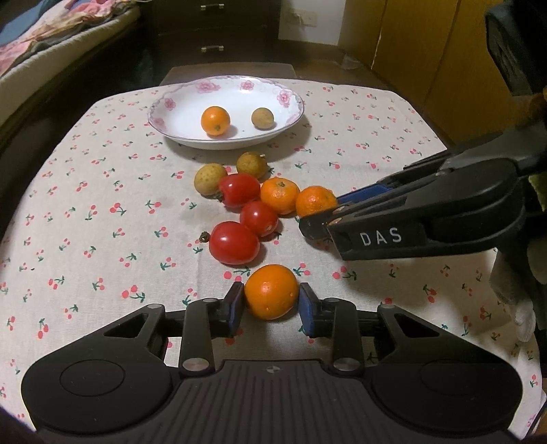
The smooth orange at pixel (271, 295) and pixel (161, 73): which one is nearer to the camera? Use a full sentence. Of the smooth orange at pixel (271, 295) and pixel (161, 73), the shallower in depth is the smooth orange at pixel (271, 295).
Am I right that pixel (147, 286) is closer to the camera than pixel (413, 101), or not? Reply YES or NO. YES
From where this photo was taken, how far away is pixel (221, 248)? (in inches) Tell me briefly. Looking through the camera, pixel (221, 248) is about 6.7 inches away.
What distance separates pixel (182, 157) from the camera? (in inches) Tell me briefly. Pixel (182, 157) appears at a camera distance of 10.0 inches.
